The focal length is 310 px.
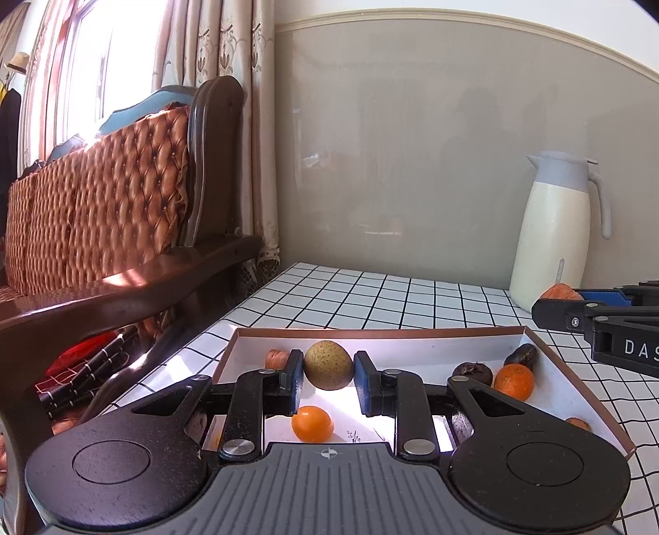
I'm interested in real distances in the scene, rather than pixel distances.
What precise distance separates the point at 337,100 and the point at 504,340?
1.718ft

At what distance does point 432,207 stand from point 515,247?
0.607ft

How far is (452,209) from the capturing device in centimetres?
54.5

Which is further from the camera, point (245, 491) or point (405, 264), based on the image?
point (405, 264)

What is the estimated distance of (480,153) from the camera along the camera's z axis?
490 mm

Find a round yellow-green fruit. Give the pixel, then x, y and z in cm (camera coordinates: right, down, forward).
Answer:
[328, 364], at (-0.1, 3.7, 13.9)

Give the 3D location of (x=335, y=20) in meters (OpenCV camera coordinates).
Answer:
(0.012, -0.557, 0.471)

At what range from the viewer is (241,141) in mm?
566

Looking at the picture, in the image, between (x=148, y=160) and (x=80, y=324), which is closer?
(x=80, y=324)

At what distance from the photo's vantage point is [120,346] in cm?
46.7

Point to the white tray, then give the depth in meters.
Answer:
(412, 343), 0.308 meters

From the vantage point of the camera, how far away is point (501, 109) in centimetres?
44.4

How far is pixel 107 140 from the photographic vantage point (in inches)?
21.83

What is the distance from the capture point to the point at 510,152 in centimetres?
46.9

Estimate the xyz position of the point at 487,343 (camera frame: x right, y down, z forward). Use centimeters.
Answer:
(17.7, 6.6, 30.9)

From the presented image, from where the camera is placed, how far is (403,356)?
31.2 centimetres

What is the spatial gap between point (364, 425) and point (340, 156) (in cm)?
50.6

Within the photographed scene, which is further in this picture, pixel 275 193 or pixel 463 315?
pixel 275 193

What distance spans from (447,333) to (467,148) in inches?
15.09
